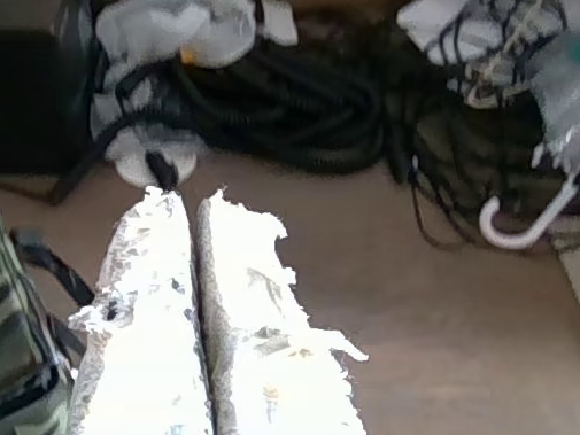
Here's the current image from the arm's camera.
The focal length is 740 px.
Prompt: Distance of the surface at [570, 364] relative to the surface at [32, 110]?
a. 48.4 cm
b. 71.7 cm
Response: b. 71.7 cm

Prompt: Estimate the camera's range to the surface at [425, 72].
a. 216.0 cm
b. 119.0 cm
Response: b. 119.0 cm

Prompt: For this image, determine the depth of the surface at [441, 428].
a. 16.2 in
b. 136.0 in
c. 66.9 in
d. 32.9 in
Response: d. 32.9 in

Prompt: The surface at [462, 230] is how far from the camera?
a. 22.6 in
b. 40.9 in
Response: b. 40.9 in

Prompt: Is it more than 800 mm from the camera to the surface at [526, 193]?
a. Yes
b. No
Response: a. Yes

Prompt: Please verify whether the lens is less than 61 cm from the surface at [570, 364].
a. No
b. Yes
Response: a. No

